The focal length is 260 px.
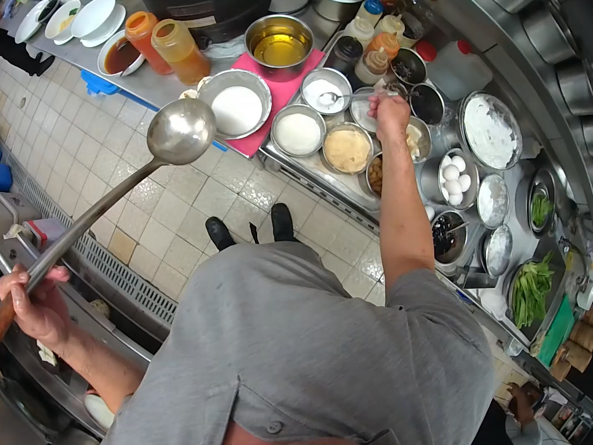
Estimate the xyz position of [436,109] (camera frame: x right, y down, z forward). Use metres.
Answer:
(0.400, -0.305, 0.597)

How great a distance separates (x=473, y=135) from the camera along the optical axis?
564 mm

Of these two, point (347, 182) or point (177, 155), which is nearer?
point (177, 155)

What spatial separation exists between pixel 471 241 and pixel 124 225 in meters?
1.997

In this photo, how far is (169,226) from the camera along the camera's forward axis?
5.077ft

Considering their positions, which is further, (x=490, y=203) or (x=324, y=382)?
(x=490, y=203)

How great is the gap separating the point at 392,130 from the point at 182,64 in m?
0.495

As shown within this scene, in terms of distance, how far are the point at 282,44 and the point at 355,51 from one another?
20.4 cm

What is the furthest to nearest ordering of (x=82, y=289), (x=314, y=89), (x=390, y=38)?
1. (x=82, y=289)
2. (x=314, y=89)
3. (x=390, y=38)

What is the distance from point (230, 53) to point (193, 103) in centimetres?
33.4

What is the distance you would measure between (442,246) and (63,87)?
3.153 m

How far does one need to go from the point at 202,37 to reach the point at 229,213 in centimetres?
116.1

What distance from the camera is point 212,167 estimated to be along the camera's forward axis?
1505 millimetres

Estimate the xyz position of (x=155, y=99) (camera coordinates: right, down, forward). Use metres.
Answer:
(-0.406, -0.365, 0.615)

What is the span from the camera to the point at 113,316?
1.565 meters

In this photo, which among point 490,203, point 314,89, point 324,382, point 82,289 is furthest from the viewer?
point 82,289

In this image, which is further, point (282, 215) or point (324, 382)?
point (282, 215)

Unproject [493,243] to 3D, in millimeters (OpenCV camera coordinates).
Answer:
(727, 81, 741)

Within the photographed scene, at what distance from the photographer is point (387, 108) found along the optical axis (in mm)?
466

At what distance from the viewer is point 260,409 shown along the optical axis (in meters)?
0.164

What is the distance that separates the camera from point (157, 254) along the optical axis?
1.577m

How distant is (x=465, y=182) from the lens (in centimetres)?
61.3

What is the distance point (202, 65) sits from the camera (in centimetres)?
52.0
